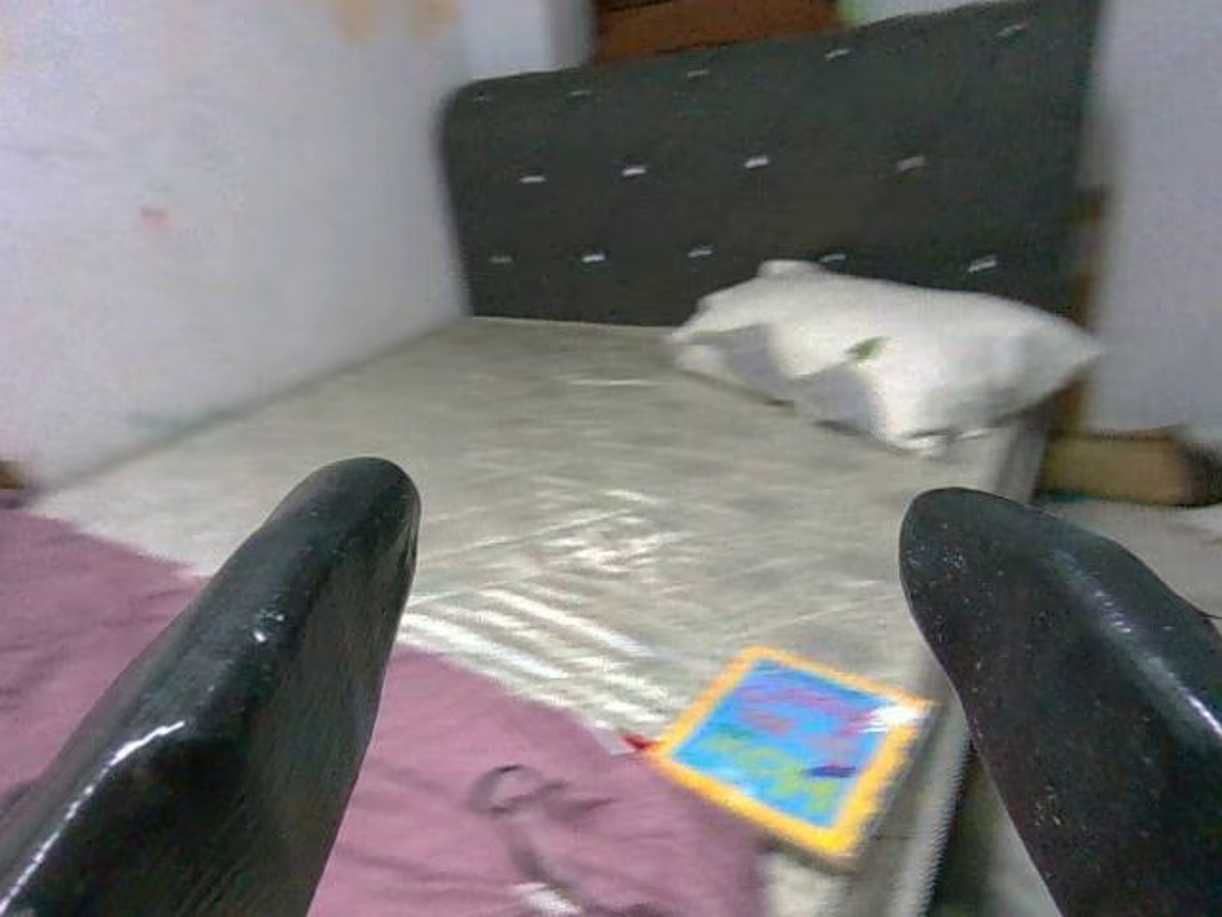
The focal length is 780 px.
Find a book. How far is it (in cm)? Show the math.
Location: (795, 747)
Edge pixels: (704, 695), (889, 787)
Size in the image = √((889 − 704)² + (787 − 695)²) = 207 px
Actual size ≈ 15.9 cm
Distance = focal length × actual size ÷ size in the image = 780 × 15.9 ÷ 207 = 59.9 cm
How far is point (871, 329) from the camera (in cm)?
112.0
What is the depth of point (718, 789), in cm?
55.1
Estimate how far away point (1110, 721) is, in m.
0.07
